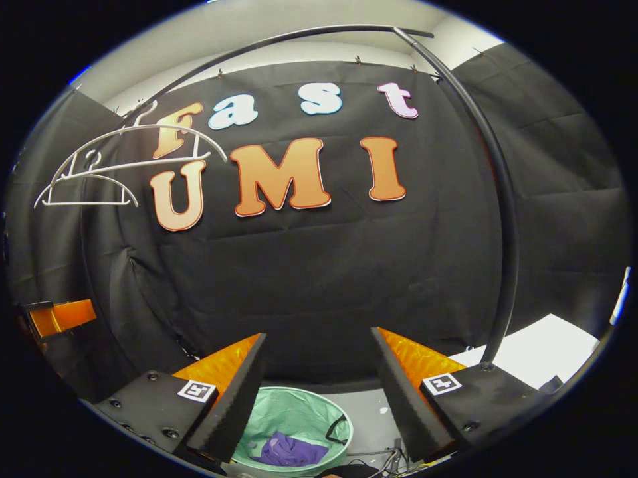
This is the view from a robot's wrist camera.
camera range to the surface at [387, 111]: 83.5 centimetres
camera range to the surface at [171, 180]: 74.3 centimetres
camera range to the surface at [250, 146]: 77.9 centimetres
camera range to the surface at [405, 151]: 83.9 centimetres
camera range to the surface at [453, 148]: 85.1 centimetres
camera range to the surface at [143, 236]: 75.6 centimetres
